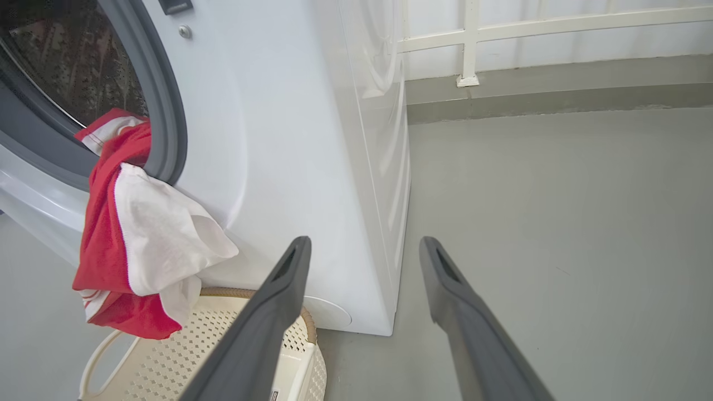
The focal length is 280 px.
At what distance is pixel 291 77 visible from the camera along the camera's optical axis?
0.167 metres

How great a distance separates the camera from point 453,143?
80.4cm

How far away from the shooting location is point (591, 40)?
896mm

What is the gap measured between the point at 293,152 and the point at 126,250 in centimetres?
23.4

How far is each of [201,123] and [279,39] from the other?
11.8 centimetres

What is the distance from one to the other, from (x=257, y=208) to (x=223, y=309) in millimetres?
251

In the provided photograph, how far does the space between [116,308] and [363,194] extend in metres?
0.326

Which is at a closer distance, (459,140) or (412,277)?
(412,277)

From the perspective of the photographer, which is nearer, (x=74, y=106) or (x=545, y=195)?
(x=74, y=106)

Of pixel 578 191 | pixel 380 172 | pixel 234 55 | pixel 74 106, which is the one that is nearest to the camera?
pixel 234 55

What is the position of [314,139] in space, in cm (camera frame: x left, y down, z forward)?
(2.9, -4.4, 19.5)

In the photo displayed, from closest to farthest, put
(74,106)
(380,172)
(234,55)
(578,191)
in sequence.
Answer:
(234,55) < (380,172) < (74,106) < (578,191)

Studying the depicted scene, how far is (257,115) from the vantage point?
191 millimetres

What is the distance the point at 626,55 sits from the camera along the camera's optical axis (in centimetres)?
89.5

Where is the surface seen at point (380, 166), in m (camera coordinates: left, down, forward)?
(-0.029, -0.038, 0.306)

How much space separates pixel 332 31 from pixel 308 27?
26mm

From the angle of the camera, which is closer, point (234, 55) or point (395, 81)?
point (234, 55)

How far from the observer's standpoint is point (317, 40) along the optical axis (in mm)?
152

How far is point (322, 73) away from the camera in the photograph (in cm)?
16.3

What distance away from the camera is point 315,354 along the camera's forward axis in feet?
1.034

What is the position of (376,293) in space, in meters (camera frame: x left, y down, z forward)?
(-0.025, 0.110, 0.322)

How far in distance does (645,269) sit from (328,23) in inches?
23.58

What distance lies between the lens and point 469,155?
74.9cm
